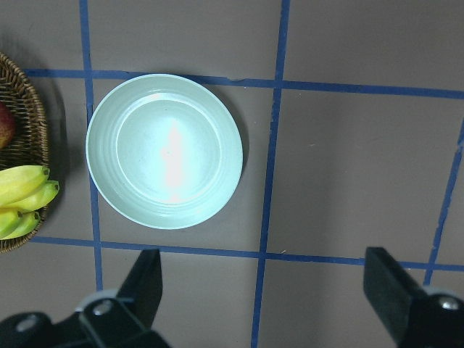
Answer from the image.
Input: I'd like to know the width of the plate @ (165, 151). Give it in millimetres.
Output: Around 196 mm
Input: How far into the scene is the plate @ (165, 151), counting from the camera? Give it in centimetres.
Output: Around 44.0 cm
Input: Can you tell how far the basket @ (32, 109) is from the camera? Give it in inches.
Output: Around 16.6 in
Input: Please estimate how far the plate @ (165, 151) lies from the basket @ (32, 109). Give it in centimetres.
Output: Around 17.2 cm
